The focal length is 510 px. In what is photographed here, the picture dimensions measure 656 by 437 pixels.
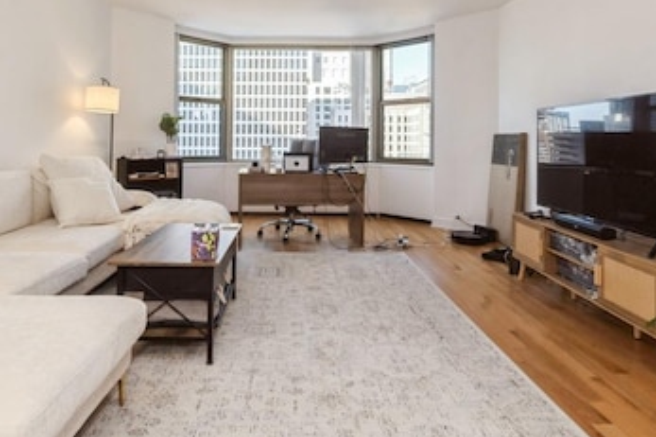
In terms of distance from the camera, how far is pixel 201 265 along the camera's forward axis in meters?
2.45

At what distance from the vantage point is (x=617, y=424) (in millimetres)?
2148

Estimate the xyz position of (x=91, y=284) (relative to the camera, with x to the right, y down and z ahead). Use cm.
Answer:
(-147, 40, 311)

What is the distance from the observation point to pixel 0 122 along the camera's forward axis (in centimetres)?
355

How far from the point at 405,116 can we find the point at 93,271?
4.79 metres

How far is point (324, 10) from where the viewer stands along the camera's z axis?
5.35 metres

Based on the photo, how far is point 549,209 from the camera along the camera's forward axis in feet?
12.8

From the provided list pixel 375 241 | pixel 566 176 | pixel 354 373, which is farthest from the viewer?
pixel 375 241

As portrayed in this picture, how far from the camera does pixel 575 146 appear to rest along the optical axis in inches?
134

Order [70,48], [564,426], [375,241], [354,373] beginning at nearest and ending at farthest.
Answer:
1. [564,426]
2. [354,373]
3. [70,48]
4. [375,241]

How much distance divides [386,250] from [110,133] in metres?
3.32

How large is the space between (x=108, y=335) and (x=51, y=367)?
0.99ft

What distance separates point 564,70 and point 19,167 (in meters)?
4.52

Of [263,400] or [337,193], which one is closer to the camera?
[263,400]

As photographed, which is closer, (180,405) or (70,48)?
(180,405)

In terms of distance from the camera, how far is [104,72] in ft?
17.6

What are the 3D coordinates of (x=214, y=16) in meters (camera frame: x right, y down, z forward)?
(-1.33, -2.36, 5.58)

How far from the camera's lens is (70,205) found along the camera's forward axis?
3.53 m

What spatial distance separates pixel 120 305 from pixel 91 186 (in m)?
2.04

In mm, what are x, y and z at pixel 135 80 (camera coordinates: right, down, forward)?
(-2296, -1648, 5704)

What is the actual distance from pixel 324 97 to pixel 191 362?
522cm

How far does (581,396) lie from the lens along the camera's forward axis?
2.36 m

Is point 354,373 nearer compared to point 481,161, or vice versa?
point 354,373
